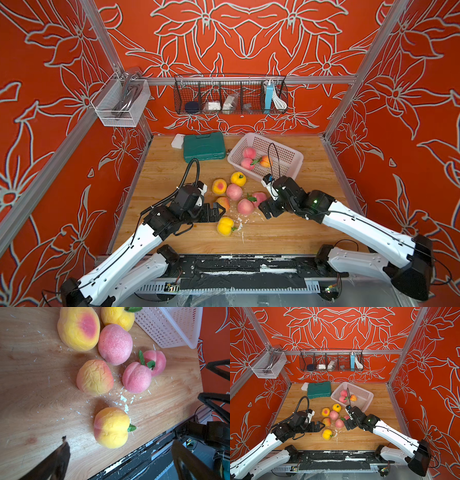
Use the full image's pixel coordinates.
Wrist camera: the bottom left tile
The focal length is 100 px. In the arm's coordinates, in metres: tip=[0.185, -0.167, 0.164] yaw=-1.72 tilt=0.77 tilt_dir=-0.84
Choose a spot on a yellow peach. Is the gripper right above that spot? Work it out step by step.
Yellow peach: pixel (111, 427)
Spot straight below the gripper: (83, 421)
Error right in the picture ~ 0.035 m
Error up in the picture ~ -0.004 m
Picture right, in the arm's axes = (cos(yaw), sin(yaw)) = (cos(-1.72), sin(-1.72)) = (-0.149, -0.989)
Picture up, in the arm's axes = (-sin(yaw), cos(yaw)) = (0.989, -0.149)
Move = error right * picture right + error up * picture up = 0.035 * (-0.149, -0.989) + (-0.004) * (0.989, -0.149) = (-0.009, -0.034) m
Target = tip + move = (0.185, -0.167) + (-0.009, -0.034) = (0.176, -0.201) m
Distance to move = sqrt((-0.009)**2 + (-0.034)**2) = 0.035 m
Lined up (within 0.02 m)? 0.035 >= 0.02, so no
